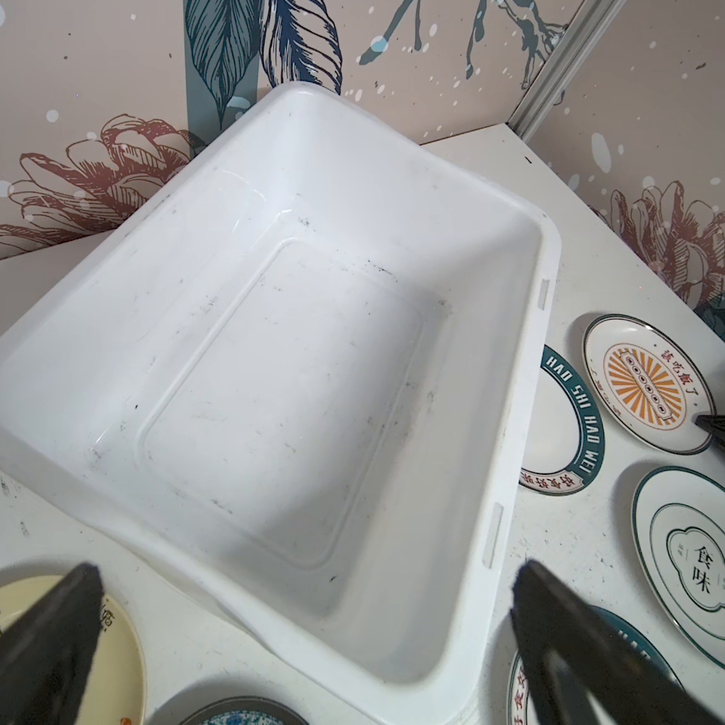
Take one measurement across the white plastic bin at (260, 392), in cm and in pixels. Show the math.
Actual span ≈ 31.9 cm
Edges: (114, 233), (512, 503)
Span in the image = √((512 − 114)² + (503 − 233)²) = 481 px
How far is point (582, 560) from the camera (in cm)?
41.8
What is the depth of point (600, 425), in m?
0.499
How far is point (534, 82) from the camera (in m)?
0.756
